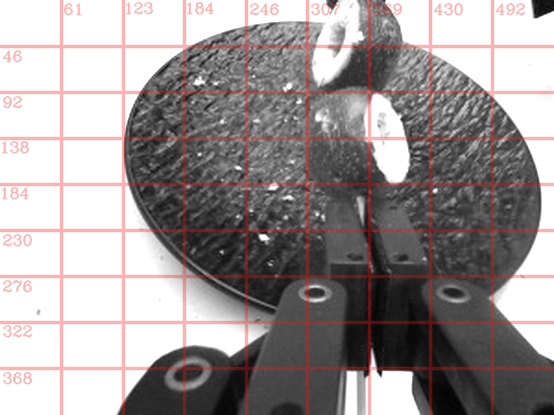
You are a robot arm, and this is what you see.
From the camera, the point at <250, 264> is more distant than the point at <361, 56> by 5.3 centimeters.
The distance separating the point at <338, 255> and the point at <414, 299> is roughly 1.7 centimeters.
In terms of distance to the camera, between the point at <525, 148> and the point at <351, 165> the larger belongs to the point at <525, 148>.
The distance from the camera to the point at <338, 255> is 8.0 centimeters.
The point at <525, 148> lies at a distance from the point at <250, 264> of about 16.4 centimeters.
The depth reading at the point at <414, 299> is 7.2 centimeters.
